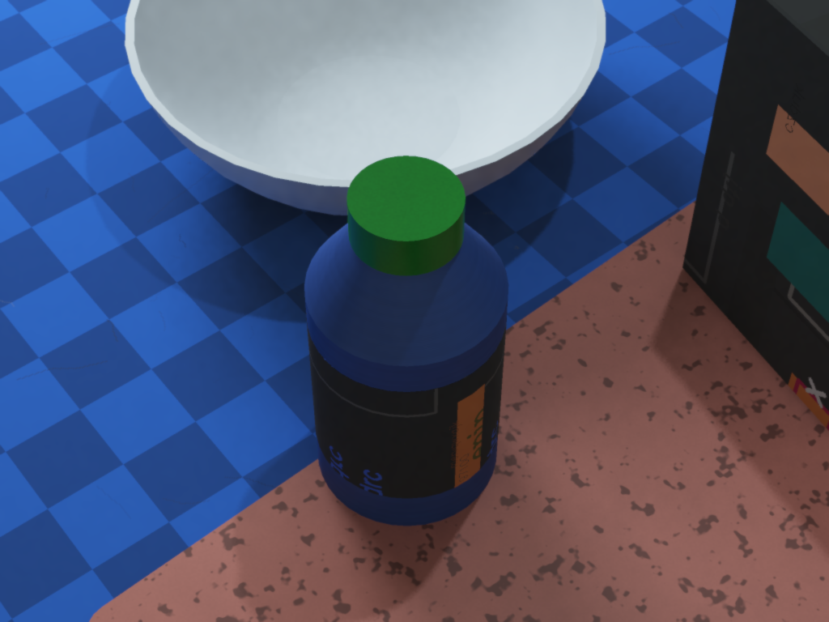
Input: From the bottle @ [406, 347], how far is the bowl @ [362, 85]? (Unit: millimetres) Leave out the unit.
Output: 203
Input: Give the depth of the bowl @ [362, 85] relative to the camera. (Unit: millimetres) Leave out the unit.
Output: 580
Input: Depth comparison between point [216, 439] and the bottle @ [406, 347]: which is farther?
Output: point [216, 439]
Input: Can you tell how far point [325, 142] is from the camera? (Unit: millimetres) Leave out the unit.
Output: 560
